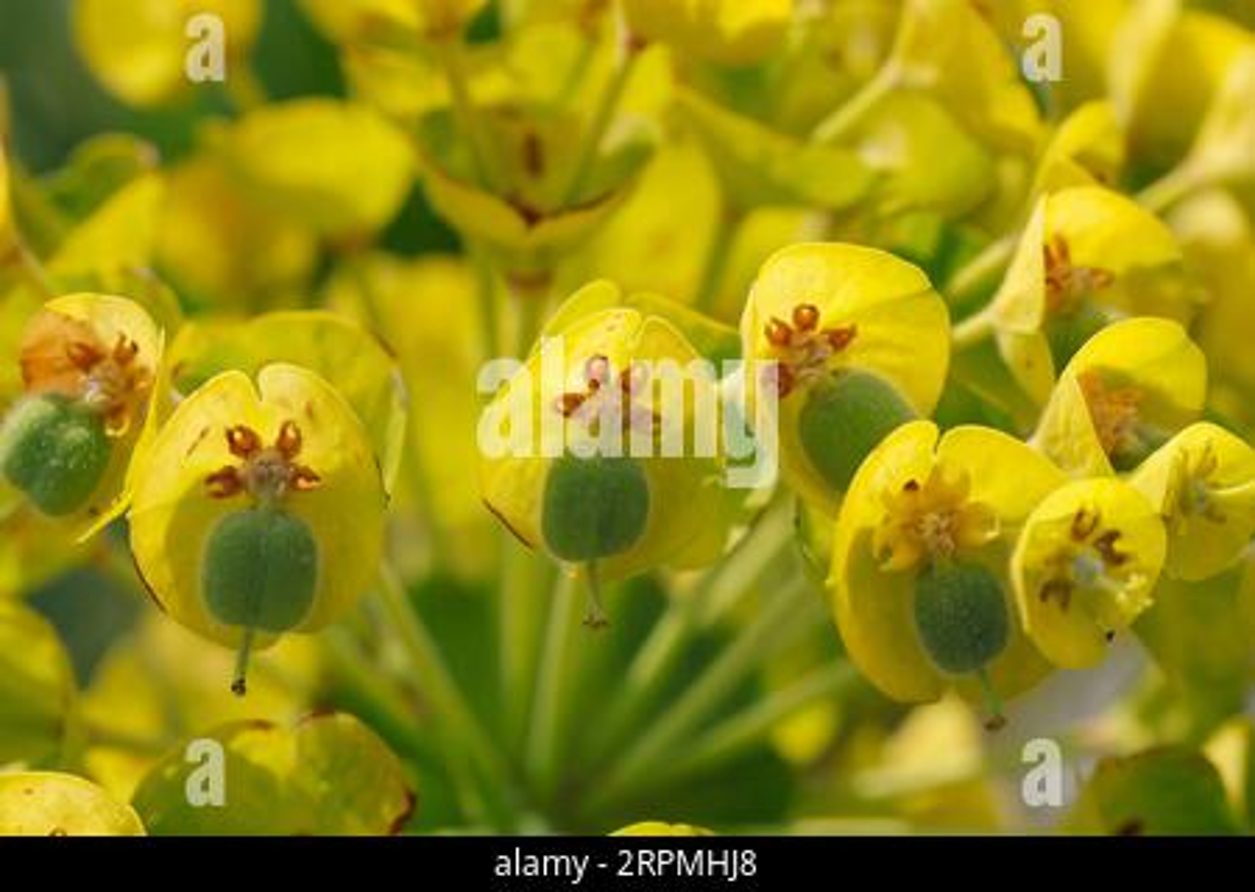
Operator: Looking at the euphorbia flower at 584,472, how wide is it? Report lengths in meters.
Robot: 0.009 m
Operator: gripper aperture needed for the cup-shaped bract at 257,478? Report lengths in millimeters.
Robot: 10 mm
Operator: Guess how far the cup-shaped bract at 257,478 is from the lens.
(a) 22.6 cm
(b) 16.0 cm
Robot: b
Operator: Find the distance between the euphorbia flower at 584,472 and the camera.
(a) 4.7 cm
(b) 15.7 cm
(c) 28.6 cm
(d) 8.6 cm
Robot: b
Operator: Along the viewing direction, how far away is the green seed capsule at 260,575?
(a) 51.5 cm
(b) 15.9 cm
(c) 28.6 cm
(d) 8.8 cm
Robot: b
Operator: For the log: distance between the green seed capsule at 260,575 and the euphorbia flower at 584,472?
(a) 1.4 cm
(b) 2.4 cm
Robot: a
